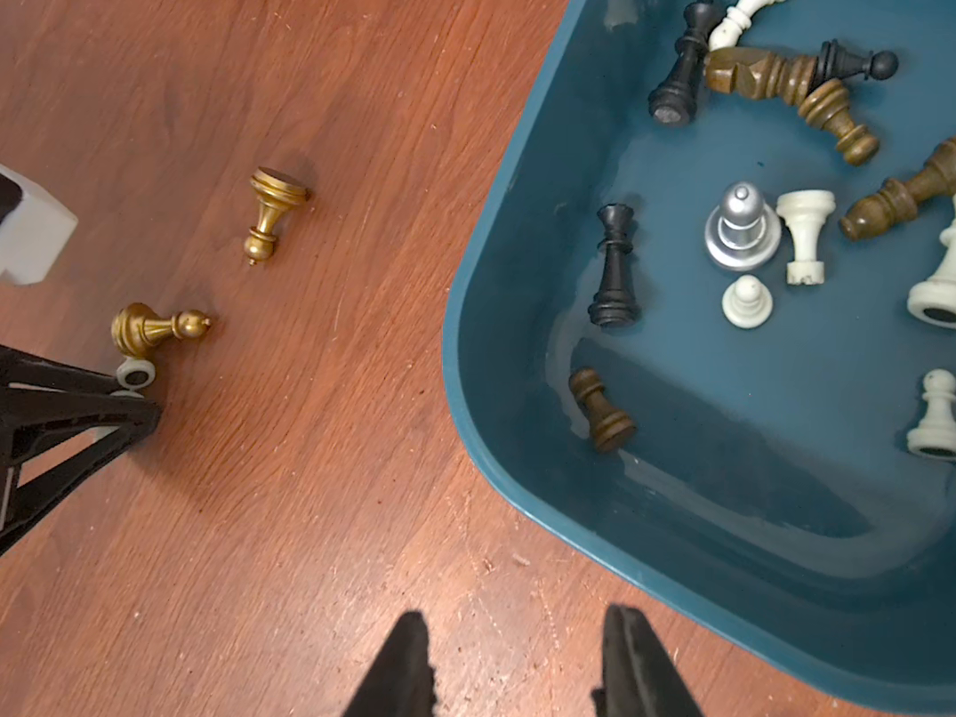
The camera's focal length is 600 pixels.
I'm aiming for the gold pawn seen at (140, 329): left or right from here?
left
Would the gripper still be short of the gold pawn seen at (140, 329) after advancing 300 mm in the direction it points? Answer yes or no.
No.
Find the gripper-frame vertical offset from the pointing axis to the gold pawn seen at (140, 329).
Down 46 mm.
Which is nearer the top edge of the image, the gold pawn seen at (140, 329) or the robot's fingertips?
The gold pawn seen at (140, 329).
